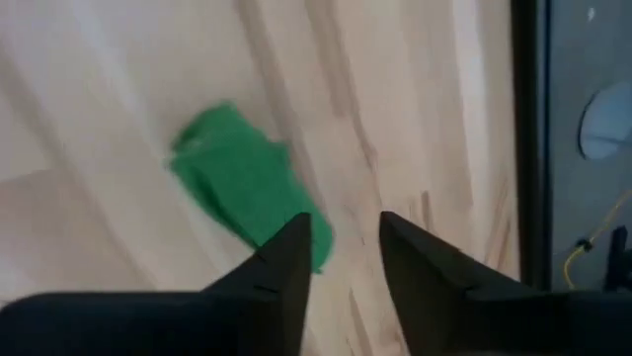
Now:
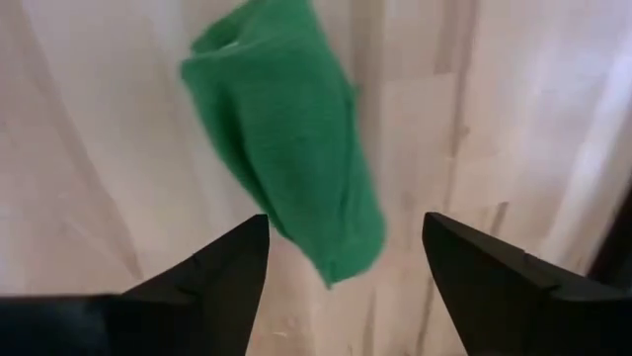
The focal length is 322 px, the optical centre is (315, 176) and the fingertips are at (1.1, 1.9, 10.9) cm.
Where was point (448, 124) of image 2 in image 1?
[358, 147]
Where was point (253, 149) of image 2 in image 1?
[224, 201]
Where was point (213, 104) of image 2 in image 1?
[192, 179]
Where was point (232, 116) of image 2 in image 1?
[206, 183]
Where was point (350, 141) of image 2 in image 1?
[287, 184]
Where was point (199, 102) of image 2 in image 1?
[184, 180]
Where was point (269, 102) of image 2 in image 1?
[226, 171]
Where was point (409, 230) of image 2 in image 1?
[359, 230]
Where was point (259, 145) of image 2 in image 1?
[227, 198]
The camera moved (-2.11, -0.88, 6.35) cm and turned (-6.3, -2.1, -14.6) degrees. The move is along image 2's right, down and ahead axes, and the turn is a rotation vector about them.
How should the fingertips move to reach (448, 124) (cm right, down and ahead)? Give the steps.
Same point in image 1: (358, 147)
Lens distortion: small
Corrected for the turn = (358, 147) rotated by (6.3, 2.1, 14.6) degrees = (381, 125)
Parallax in x = 381 - 448 = -67 px
Pixels from centre = 381 - 315 = 66 px
Depth = (focal length × move right - pixels from centre × move ahead) / parallax = (322 × (-2.11) - 66 × 6.35) / (-67) = (-679.42 - 419.1) / (-67) = -1098.52 / (-67) = 16.4 cm
Right of the camera = (x - centre x) × depth / focal length = (448 - 315) × 16.4 / 322 = 6.8 cm
Down from the camera = (y - centre y) × depth / focal length = (124 - 176) × 16.4 / 322 = -2.6 cm
From the fingertips = (right, down, depth) - fingertips = (6.8, -2.6, 16.4) - (1.1, 1.9, 10.9) = (5.7, -4.5, 5.5) cm
Between the fingers? no
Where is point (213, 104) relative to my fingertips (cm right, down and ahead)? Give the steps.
Same point in image 1: (192, 179)
Lens distortion: small, but the parallax is too slight for a reliable depth
Depth by eye ≈ 10.0 cm
Right of the camera = (x - centre x) × depth / focal length = (213 - 315) × 10.0 / 322 = -3.2 cm
Down from the camera = (y - centre y) × depth / focal length = (104 - 176) × 10.0 / 322 = -2.2 cm
From the fingertips = (right, down, depth) - fingertips = (-3.2, -2.2, 10.0) - (1.1, 1.9, 10.9) = (-4.3, -4.1, -0.9) cm
Between the fingers? no
